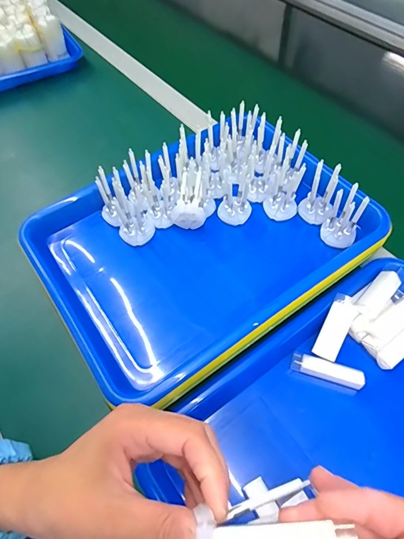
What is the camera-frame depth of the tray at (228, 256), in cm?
37.9
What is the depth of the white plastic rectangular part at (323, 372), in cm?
33.7
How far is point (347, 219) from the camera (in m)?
0.36
